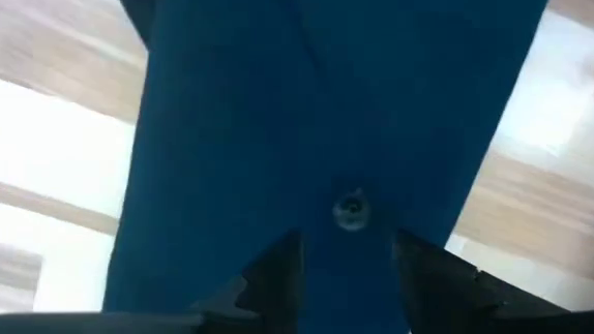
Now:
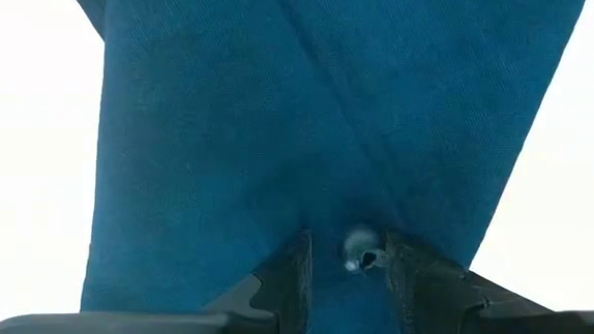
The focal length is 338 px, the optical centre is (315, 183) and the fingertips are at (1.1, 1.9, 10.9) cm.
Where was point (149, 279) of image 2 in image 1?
[170, 260]
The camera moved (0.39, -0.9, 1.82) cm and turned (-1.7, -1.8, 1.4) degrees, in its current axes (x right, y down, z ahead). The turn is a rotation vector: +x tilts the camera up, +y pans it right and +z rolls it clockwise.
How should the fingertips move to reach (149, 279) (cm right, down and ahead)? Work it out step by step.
In image 1: (170, 260)
Lens distortion: small
Corrected for the turn = (170, 260) rotated by (1.7, 1.8, -1.4) degrees = (185, 252)
Disparity in x = 185 - 149 = 36 px
Pixels from centre = 185 - 315 = -130 px
Depth = (focal length * move right - pixels from centre * move ahead) / disparity = (338 * 0.39 - (-130) * 1.82) / 36 = (131.82 - (-236.6)) / 36 = 368.42 / 36 = 10.2 cm
Right of the camera = (x - centre x) * depth / focal length = (149 - 315) * 10.2 / 338 = -5.0 cm
Down from the camera = (y - centre y) * depth / focal length = (279 - 183) * 10.2 / 338 = 2.9 cm
From the fingertips = (right, down, depth) - fingertips = (-5.0, 2.9, 10.2) - (1.1, 1.9, 10.9) = (-6.1, 1.0, -0.7) cm
Between the fingers? no
